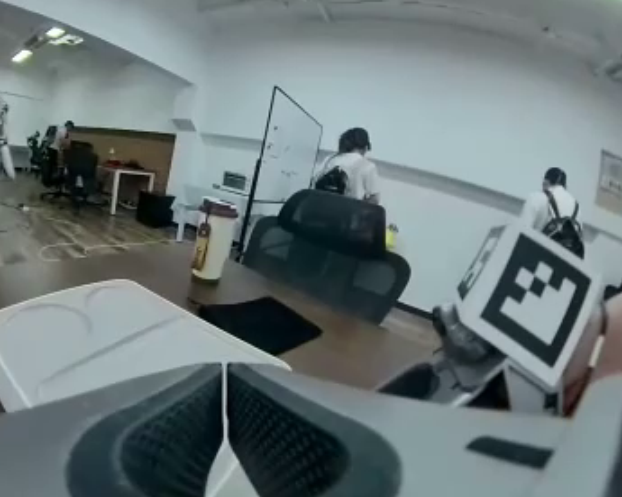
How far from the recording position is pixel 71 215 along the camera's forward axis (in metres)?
2.508

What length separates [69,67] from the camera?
9.625 feet

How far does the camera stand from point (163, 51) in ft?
7.794

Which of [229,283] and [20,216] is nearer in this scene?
[229,283]

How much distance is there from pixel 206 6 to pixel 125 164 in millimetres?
2586

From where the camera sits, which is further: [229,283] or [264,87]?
[264,87]

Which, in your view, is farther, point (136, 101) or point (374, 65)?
point (136, 101)

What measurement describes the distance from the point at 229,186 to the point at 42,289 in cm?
284.1

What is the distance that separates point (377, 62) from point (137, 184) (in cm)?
360.0

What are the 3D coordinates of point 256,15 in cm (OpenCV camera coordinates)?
(-46.8, -293.1, 271.5)

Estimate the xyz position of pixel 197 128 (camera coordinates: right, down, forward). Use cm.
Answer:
(-144.6, -162.7, 319.8)

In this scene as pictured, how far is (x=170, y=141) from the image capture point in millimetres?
3300

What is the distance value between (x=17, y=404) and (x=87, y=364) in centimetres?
6.7

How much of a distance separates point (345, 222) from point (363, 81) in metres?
2.548

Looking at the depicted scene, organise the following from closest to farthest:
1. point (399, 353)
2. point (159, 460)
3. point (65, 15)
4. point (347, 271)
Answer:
point (159, 460) → point (399, 353) → point (347, 271) → point (65, 15)

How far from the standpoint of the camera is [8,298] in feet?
0.808

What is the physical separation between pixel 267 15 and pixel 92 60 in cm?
330.6

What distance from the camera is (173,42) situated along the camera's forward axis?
2462 millimetres

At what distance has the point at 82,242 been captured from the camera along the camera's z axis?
1997mm

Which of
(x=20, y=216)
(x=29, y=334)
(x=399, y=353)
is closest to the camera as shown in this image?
(x=29, y=334)

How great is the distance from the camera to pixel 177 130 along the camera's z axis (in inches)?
128.05

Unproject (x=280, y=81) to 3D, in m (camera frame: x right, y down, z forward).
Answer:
(-0.260, -1.959, 2.896)

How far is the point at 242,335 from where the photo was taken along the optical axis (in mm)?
426
